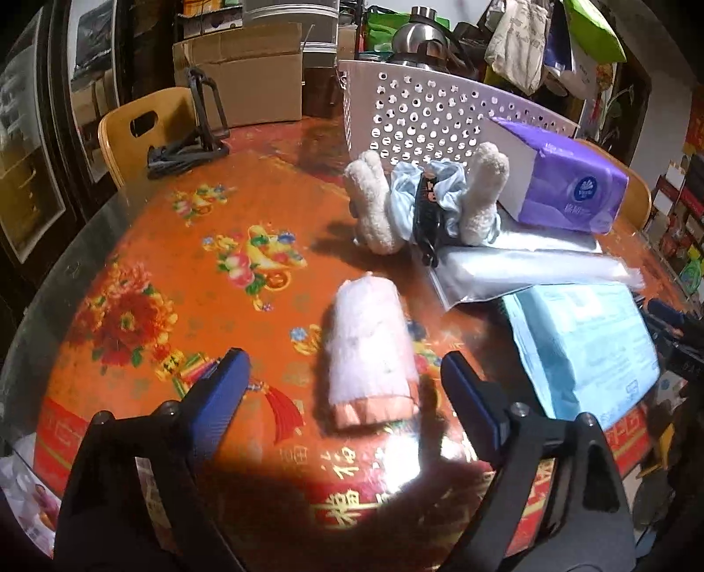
Prompt: Measure the straight-line distance from pixel x=211, y=410 to pixel x=308, y=494. I need it in inches.
Response: 2.2 inches

Prompt: Straight-line distance, pixel x=227, y=447 to pixel x=466, y=246, in inches?
Response: 6.6 inches

Prompt: Say the depth of pixel x=308, y=494. I need it in inches.
Response: 3.4 inches

Prompt: How far is pixel x=496, y=362 away from pixel x=272, y=324, in inches?
Response: 5.1 inches

Prompt: Compared with pixel x=211, y=410, is pixel x=272, y=324 closer to the camera? Yes or no?
Response: No

Prompt: If I'm looking through this camera, how far away is pixel x=496, y=362, in inches?
Response: 5.2 inches

Prompt: Work out how far pixel x=313, y=301 is from the camera's viewpoint. I need it in inches.
Response: 6.1 inches

